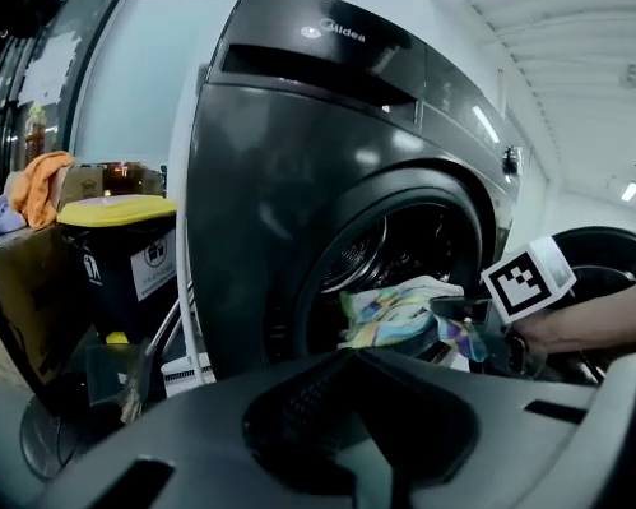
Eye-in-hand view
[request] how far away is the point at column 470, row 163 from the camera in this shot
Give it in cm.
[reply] 19.6 centimetres
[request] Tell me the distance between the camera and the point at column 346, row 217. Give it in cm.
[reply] 18.8 centimetres
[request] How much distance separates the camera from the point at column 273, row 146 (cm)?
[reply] 14.4 centimetres
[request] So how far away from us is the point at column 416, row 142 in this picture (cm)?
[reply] 16.7 centimetres
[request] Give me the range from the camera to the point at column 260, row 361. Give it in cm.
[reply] 22.1 centimetres
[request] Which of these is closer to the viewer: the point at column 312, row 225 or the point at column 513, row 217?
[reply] the point at column 312, row 225
